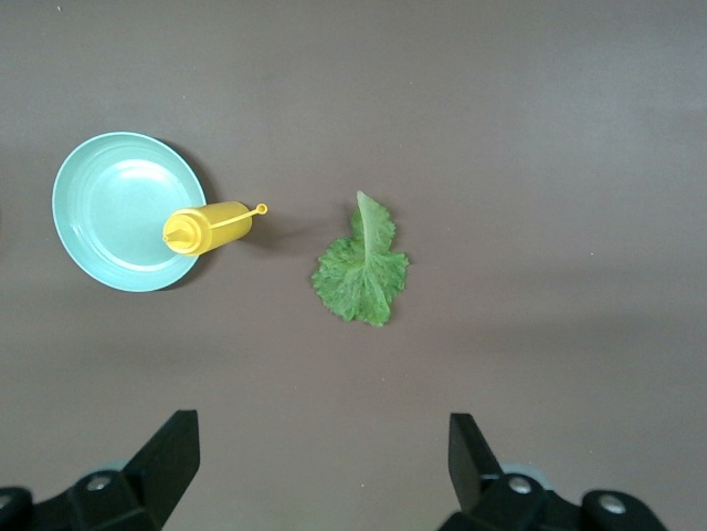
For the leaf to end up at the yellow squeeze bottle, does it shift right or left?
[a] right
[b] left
[b] left
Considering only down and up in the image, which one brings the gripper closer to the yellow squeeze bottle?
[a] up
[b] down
[a] up
